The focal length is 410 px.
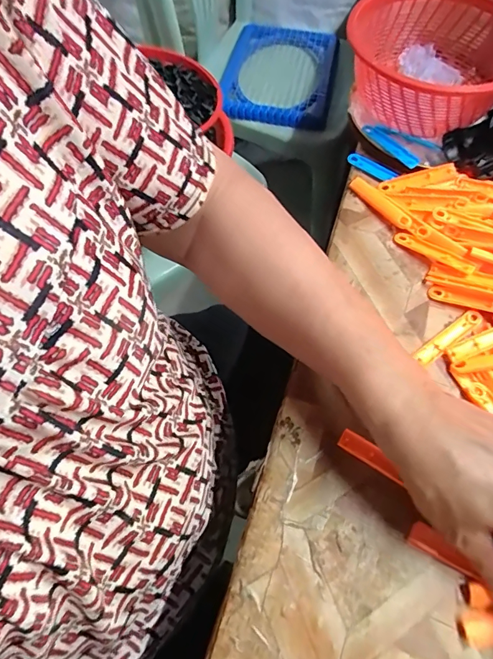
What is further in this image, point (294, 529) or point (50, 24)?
point (294, 529)

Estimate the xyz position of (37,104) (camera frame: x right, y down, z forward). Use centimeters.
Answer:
(-8.9, -9.7, 17.9)

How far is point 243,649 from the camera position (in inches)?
10.02

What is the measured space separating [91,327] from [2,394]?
48 millimetres

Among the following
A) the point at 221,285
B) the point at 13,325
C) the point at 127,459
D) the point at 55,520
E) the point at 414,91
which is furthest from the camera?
the point at 414,91

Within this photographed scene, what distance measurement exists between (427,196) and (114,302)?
321 millimetres

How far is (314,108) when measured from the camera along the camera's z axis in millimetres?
874

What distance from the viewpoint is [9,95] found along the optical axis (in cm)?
16.9

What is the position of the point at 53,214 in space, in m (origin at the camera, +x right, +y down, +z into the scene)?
(-0.087, -0.052, 0.190)

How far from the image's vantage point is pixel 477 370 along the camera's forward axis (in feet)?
1.047

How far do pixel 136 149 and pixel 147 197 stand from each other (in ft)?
0.097

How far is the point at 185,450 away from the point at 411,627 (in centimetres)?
18.1

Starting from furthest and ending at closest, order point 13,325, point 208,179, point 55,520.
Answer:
point 208,179 → point 55,520 → point 13,325

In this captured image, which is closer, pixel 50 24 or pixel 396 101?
pixel 50 24

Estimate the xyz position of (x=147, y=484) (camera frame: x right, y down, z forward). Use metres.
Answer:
(-0.063, 0.100, 0.273)

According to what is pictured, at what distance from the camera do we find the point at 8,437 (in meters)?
0.183

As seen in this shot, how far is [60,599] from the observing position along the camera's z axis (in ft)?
0.755

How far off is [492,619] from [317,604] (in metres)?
0.110

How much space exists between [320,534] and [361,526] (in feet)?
0.096

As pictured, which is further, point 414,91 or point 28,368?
point 414,91

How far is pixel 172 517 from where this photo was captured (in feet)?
0.939

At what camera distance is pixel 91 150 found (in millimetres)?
206

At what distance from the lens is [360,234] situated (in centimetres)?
39.0
